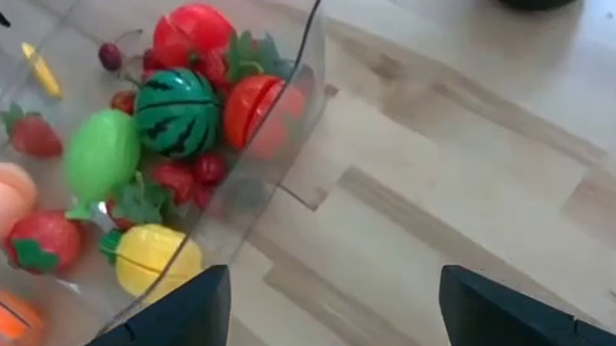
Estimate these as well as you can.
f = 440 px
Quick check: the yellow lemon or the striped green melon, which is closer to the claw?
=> the yellow lemon
